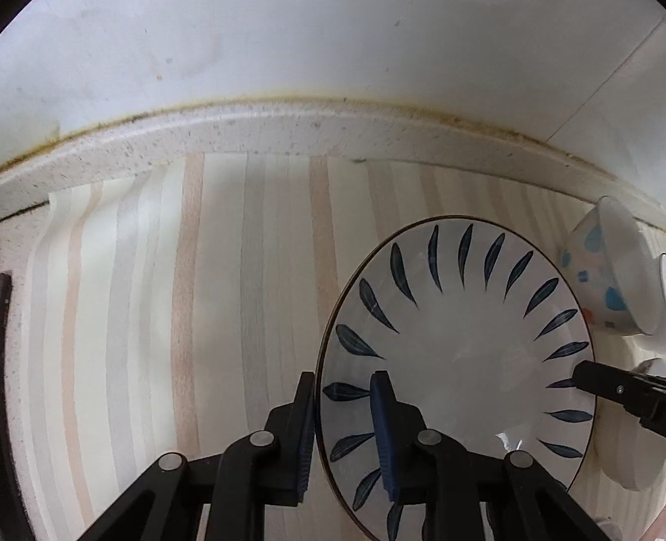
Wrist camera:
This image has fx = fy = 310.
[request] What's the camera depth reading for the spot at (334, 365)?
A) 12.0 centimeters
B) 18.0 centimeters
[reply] A
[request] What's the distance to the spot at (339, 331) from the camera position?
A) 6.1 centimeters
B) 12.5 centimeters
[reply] B
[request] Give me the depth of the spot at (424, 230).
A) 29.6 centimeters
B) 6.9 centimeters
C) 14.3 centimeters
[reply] C
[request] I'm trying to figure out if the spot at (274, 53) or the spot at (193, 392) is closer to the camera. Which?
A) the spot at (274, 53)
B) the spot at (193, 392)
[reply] B
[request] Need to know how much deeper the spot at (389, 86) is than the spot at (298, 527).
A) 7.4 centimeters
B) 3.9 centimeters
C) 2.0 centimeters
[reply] A
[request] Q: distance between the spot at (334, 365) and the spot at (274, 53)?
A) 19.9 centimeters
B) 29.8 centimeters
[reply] A
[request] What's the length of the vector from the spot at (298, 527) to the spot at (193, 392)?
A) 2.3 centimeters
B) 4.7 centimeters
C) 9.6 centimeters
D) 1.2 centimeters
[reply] C
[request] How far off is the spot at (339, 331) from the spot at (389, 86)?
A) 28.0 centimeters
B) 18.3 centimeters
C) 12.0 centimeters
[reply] B
